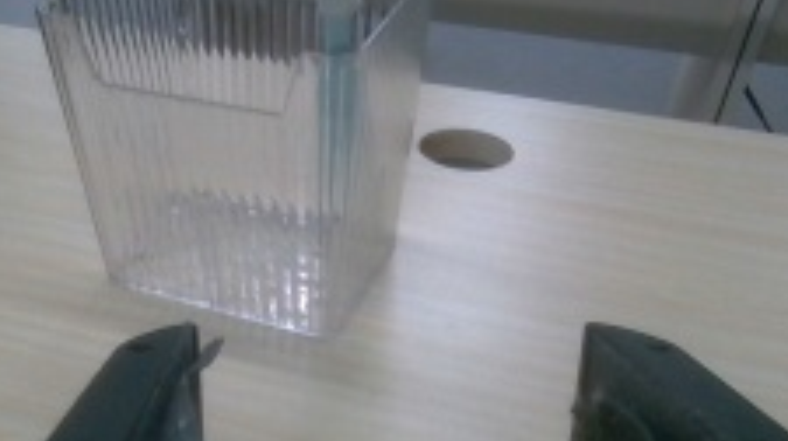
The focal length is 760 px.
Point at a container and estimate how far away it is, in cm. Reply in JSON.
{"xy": [243, 173], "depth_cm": 24.2}
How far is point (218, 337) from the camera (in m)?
0.277
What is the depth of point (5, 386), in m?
0.257
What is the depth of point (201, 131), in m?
0.239
